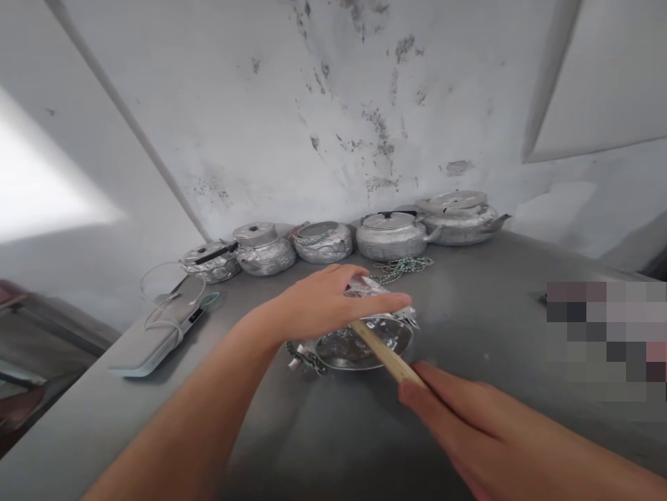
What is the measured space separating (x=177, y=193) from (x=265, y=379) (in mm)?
581

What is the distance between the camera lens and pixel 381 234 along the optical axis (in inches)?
17.81

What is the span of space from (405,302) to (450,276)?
0.836 ft

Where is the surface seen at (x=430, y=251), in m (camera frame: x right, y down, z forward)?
(0.210, 0.004, 0.509)

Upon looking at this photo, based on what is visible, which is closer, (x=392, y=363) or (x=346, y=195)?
(x=392, y=363)

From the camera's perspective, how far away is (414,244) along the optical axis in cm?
46.1

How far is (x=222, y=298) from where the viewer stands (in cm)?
47.3

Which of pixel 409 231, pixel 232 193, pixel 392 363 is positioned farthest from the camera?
pixel 232 193

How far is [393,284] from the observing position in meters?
0.418

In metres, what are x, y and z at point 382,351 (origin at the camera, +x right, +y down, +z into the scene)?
(0.046, 0.131, 0.219)

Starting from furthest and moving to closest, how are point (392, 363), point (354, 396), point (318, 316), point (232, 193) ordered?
point (232, 193) > point (354, 396) > point (392, 363) > point (318, 316)

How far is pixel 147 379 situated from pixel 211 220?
1.547ft

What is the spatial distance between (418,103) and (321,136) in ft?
0.657

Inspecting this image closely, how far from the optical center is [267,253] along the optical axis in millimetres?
480

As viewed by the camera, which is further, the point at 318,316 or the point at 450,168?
the point at 450,168

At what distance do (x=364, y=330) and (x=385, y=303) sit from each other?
7.7 cm

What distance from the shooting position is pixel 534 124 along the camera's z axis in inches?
19.36

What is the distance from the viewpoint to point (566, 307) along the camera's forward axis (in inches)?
14.80

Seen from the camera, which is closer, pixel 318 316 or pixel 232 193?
pixel 318 316

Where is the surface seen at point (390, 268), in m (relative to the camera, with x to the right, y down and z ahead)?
(0.114, 0.049, 0.460)

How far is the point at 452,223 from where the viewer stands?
46.4cm

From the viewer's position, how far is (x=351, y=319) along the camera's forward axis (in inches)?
7.12

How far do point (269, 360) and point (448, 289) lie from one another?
1.053ft
